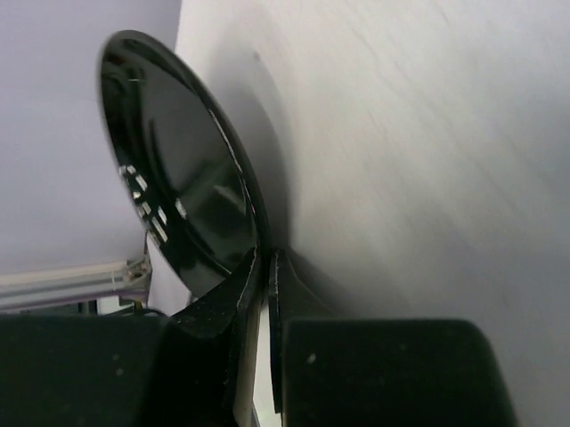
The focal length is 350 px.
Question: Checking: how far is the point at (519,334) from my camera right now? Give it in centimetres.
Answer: about 7 cm

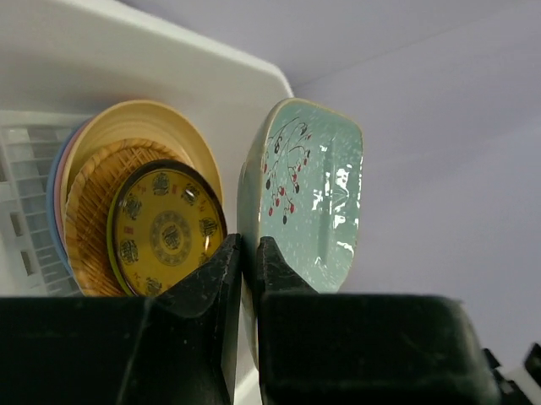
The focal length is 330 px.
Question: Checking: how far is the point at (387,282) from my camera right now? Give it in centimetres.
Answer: about 79 cm

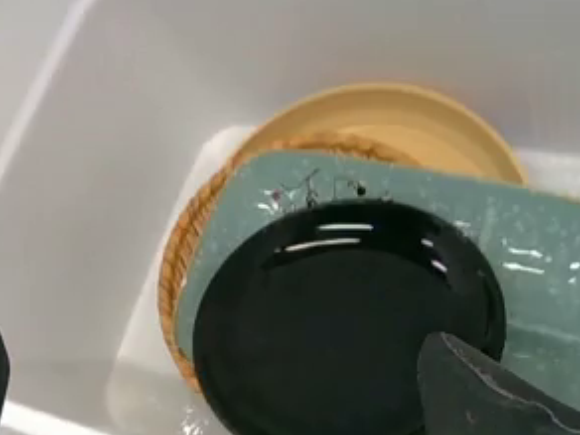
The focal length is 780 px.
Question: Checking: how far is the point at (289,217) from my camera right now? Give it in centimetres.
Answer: about 41 cm

